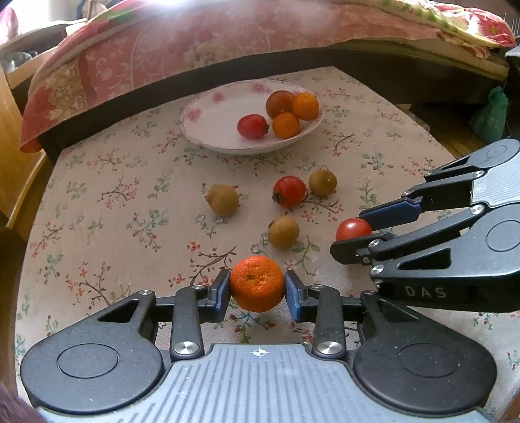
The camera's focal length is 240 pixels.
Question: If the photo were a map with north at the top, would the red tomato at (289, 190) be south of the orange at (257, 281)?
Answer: no

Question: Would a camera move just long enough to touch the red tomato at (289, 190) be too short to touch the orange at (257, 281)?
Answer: no

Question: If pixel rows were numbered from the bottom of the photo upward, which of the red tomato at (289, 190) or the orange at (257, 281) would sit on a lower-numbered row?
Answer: the orange

